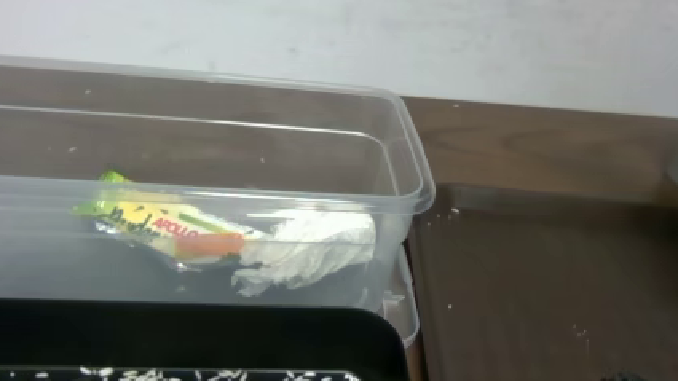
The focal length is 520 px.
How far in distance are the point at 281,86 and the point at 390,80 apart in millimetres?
282

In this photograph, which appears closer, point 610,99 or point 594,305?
point 594,305

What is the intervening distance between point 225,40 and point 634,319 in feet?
1.535

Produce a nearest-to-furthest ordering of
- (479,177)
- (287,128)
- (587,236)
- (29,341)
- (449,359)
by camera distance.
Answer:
1. (29,341)
2. (449,359)
3. (287,128)
4. (587,236)
5. (479,177)

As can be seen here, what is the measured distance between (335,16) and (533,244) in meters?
0.322

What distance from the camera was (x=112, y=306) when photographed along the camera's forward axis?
0.835ft

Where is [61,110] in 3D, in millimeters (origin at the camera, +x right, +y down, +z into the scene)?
(-183, -52, 347)

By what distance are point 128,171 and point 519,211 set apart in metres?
0.309

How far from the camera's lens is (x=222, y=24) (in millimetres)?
562

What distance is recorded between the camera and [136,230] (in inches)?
10.15

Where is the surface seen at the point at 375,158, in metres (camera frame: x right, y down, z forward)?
(0.026, -0.022, 0.365)

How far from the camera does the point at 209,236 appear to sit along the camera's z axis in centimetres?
26.4

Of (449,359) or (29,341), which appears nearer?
(29,341)

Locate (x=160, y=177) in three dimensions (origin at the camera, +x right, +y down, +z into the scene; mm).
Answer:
(-129, -9, 378)

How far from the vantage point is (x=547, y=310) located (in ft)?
1.113

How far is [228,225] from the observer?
0.261m

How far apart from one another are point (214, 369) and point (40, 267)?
10.4cm

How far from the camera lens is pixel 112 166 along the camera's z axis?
0.370 meters

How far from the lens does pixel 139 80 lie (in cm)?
34.3

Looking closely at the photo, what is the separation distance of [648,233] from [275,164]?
0.315 m

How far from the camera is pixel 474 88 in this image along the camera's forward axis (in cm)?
62.0

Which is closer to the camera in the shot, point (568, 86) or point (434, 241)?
point (434, 241)

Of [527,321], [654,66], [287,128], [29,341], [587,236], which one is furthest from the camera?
[654,66]
